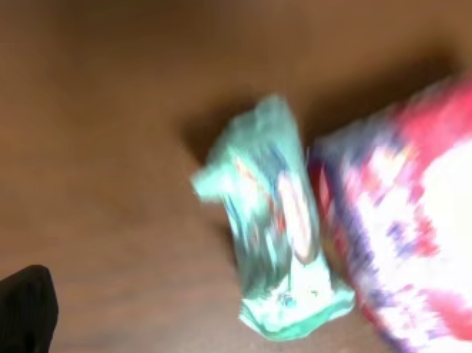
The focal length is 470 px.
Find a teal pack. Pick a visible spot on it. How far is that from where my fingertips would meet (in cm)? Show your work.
Where the fingertips would meet: at (269, 294), depth ≈ 9.5 cm
Teal pack: at (253, 178), depth ≈ 21.9 cm
Forward = object depth - fingertip depth = 21.9 - 9.5 = 12.4 cm
Right of the fingertips ≈ -0.9 cm
Down from the fingertips ≈ -1.1 cm
Distance = √(forward² + right² + down²) = √(12.4² + (-0.9)² + (-1.1)²) = 12.5 cm
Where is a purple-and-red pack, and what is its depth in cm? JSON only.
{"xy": [447, 199], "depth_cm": 22.3}
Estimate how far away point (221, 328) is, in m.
0.25
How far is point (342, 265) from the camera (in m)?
0.27
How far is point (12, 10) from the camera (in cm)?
24.4
